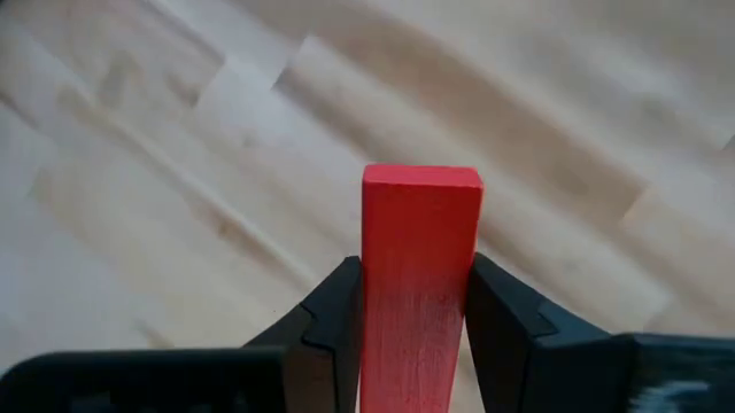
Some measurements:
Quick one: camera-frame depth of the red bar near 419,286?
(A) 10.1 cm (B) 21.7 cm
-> A
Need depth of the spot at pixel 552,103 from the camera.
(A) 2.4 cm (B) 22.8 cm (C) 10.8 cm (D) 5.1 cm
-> B
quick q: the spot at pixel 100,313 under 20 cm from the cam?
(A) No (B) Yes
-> A
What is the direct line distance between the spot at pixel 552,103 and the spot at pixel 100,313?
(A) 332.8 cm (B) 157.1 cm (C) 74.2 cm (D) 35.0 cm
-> D
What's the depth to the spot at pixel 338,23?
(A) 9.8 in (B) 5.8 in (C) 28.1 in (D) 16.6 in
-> A
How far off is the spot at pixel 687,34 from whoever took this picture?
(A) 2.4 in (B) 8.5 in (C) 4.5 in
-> B
